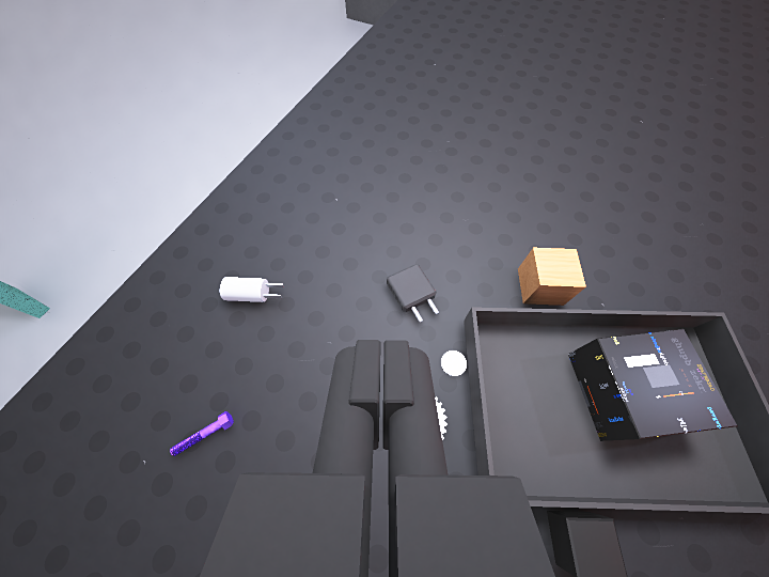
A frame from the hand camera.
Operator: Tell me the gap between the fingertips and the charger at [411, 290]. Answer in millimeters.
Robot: Around 240 millimeters.
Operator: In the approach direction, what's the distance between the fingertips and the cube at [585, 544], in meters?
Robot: Around 0.032 meters.
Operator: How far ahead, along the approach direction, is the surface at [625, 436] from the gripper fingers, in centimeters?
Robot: Around 8.6 centimeters.
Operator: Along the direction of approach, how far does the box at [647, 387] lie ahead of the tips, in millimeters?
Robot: Around 107 millimeters.
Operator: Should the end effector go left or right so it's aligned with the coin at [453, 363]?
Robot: Right.
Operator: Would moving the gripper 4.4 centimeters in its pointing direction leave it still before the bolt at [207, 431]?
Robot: Yes.
